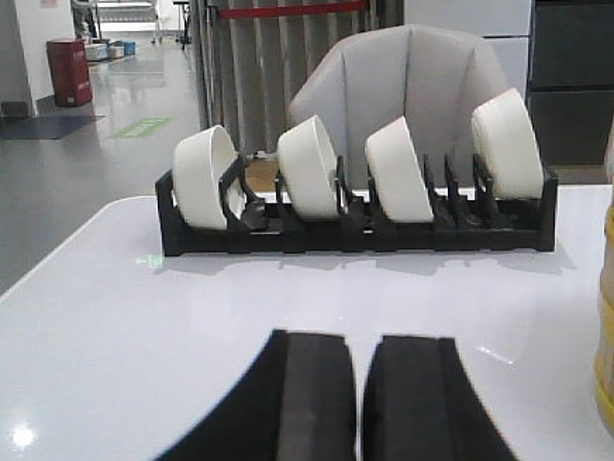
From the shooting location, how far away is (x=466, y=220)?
0.724 meters

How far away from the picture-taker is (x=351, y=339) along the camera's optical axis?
1.808 ft

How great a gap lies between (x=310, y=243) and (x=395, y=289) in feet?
0.403

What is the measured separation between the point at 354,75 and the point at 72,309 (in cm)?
111.7

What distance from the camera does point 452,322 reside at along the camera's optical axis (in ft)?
1.865

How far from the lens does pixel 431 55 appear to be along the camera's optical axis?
157.6cm

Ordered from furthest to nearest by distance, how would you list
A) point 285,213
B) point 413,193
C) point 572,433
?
1. point 285,213
2. point 413,193
3. point 572,433

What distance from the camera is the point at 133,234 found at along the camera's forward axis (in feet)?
2.634

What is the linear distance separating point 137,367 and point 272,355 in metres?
0.439

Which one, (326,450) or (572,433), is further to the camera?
(572,433)

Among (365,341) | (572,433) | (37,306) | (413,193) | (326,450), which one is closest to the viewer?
(326,450)

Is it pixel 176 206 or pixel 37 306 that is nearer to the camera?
pixel 37 306

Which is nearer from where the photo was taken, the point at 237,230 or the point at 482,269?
the point at 482,269

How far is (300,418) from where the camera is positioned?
0.329 ft

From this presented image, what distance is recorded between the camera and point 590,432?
1.383 feet

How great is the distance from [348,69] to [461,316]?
1.128 m

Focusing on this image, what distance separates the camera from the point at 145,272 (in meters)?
0.701

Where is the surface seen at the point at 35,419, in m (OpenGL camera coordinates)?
(-0.178, -0.125, -0.476)

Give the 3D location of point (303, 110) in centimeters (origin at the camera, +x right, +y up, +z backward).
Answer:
(-0.7, 27.1, -156.5)

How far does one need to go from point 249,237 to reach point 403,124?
198 millimetres

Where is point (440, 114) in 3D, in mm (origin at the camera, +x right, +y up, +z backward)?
(304, 264, -1556)

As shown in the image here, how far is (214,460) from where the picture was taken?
0.089 metres

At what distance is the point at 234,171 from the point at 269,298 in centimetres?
20.6
